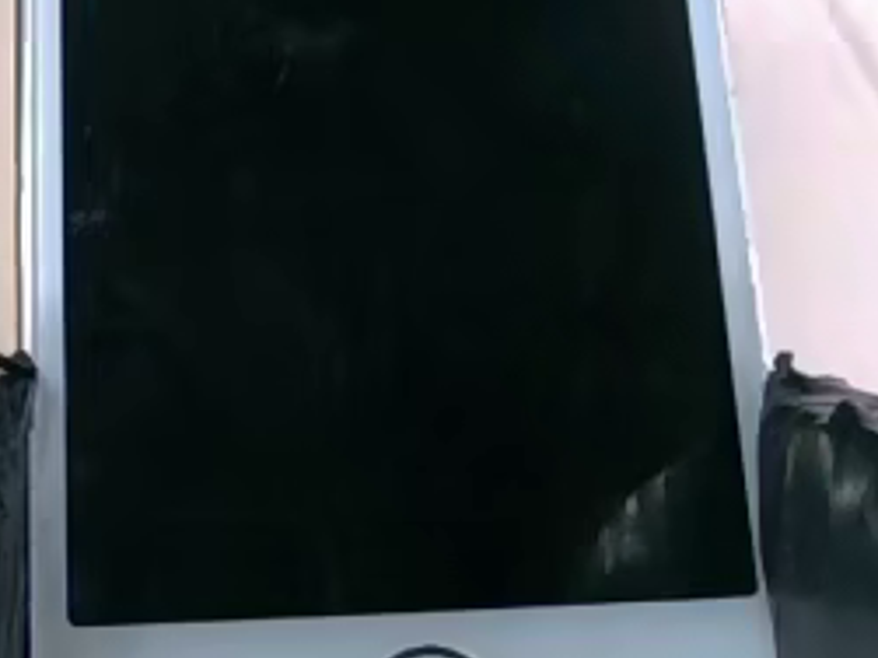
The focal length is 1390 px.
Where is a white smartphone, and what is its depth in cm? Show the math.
Pixel: (390, 302)
Endpoints: (21, 172), (735, 163)
Apparent span = √((735 - 21)² + (172 - 163)²) = 714 px
Actual span ≈ 5.5 cm
Depth = focal length × actual span / apparent span = 1390 × 5.5 / 714 = 10.7 cm
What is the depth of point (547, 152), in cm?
10.7
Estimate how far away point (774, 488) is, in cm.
9.9
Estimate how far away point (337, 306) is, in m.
0.102
